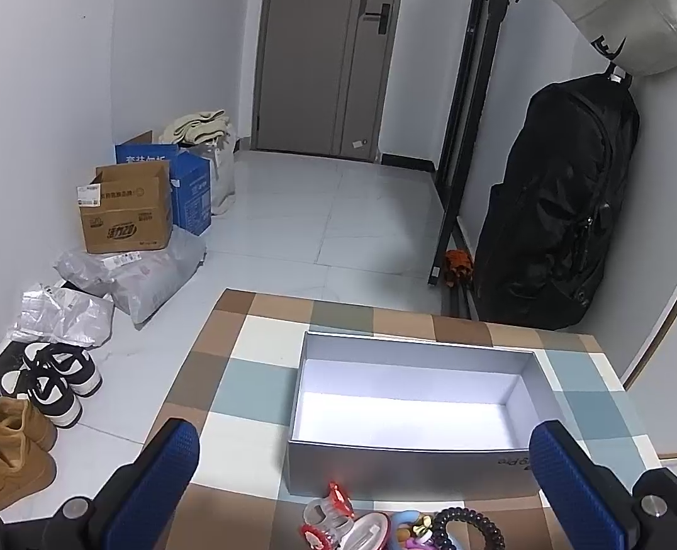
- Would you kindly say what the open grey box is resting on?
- On the checked table covering
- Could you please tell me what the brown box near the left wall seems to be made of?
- It seems to be made of cardboard.
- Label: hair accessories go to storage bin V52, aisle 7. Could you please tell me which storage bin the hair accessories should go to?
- Storage bin V52
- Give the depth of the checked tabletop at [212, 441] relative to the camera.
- approximately 9.7 in
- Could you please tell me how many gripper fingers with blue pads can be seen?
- There are two gripper fingers with blue pads.
